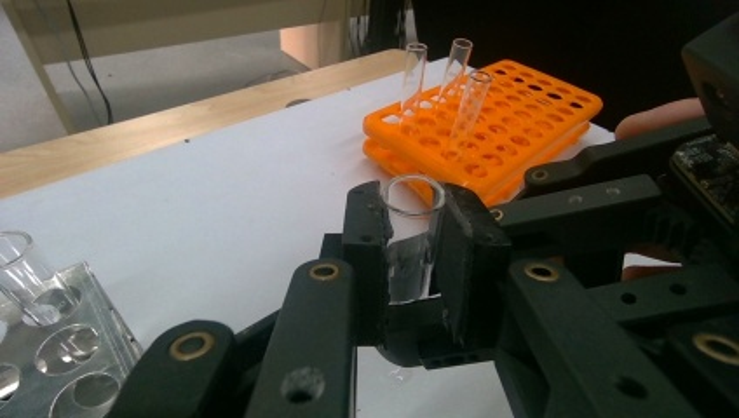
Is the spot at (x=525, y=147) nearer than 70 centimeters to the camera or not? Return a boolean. true
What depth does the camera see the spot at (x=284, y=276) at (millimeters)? 256 millimeters
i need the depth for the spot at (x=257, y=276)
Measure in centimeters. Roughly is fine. 25 centimeters
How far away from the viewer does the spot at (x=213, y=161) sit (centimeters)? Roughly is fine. 34 centimeters
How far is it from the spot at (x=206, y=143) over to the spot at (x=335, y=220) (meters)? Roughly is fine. 0.16 meters
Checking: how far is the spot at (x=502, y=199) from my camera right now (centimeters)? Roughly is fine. 31 centimeters
